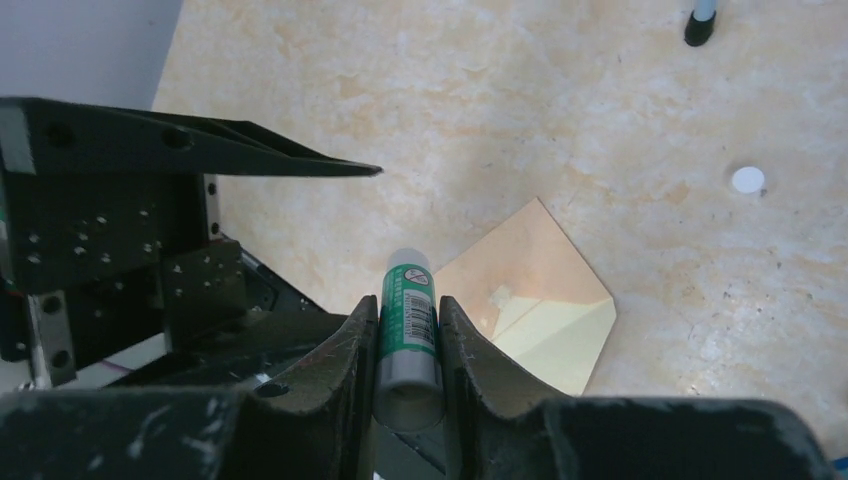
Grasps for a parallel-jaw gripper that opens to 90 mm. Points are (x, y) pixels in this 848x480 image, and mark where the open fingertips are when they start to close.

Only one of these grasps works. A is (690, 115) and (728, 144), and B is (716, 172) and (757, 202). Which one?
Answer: B

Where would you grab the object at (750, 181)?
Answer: [[729, 159], [756, 205]]

